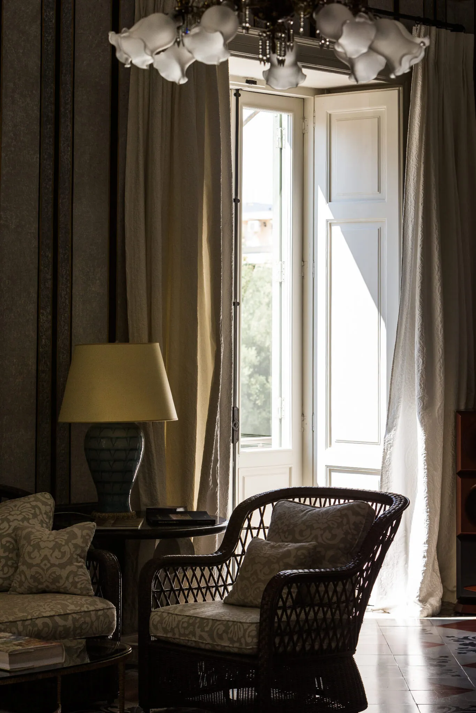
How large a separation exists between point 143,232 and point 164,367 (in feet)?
2.48

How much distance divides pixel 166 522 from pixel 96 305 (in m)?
1.28

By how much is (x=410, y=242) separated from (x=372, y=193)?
42 cm

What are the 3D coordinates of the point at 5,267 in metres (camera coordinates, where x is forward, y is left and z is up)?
(5.90, 0.98, 0.38)

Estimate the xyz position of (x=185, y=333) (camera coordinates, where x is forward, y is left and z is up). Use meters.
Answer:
(6.43, 0.24, 0.11)

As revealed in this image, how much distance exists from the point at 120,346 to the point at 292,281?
8.34ft

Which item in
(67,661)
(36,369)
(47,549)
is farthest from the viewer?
(36,369)

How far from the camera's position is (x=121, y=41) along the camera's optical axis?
2.99 meters

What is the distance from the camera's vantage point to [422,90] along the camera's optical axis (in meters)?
7.45

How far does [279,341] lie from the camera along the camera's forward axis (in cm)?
789

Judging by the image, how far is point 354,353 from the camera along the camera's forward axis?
7.69 m

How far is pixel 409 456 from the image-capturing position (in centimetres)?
738

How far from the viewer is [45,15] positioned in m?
6.07

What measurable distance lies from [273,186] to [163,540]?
2.91m

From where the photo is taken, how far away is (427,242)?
24.2 ft

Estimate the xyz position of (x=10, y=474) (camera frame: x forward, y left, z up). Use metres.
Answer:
(5.89, 0.96, -0.50)

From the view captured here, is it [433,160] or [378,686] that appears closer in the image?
[378,686]

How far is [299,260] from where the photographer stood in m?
7.92

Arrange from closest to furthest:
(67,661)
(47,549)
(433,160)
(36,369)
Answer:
1. (67,661)
2. (47,549)
3. (36,369)
4. (433,160)

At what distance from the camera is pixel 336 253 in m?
7.75

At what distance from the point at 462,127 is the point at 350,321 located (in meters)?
1.21

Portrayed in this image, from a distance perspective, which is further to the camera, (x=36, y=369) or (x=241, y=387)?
(x=241, y=387)

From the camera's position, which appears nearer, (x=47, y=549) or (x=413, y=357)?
(x=47, y=549)
